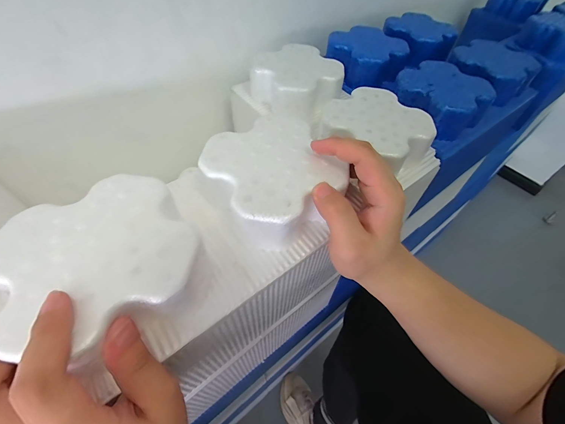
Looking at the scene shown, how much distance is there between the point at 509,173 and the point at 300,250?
1.866 metres

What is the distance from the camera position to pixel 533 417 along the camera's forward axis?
0.864ft

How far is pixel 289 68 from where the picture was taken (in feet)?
1.241

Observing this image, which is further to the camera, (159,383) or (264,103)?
(264,103)

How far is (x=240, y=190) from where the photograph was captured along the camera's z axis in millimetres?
223

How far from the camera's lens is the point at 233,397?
1.752ft

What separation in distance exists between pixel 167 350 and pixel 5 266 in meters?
0.111

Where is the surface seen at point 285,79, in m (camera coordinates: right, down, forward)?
(0.005, -0.176, 0.362)

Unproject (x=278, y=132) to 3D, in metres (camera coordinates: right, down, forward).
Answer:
(-0.003, -0.078, 0.266)

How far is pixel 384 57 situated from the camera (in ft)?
1.358

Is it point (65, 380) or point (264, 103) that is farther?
point (264, 103)

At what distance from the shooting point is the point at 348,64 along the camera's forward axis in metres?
0.431

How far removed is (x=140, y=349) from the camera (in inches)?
6.98

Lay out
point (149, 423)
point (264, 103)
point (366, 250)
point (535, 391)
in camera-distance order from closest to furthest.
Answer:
point (149, 423)
point (366, 250)
point (535, 391)
point (264, 103)

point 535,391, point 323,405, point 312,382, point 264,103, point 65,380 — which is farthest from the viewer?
point 312,382

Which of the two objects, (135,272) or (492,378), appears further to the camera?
(492,378)

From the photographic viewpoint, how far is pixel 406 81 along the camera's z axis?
37.2 cm

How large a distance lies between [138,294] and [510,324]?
14.26 inches

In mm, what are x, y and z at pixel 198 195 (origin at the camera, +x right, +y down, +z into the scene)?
(-83, -17, 281)

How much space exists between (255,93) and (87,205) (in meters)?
0.282

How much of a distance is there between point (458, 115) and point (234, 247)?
1.072ft

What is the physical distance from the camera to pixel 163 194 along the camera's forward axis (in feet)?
0.724

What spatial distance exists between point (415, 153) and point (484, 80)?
192mm
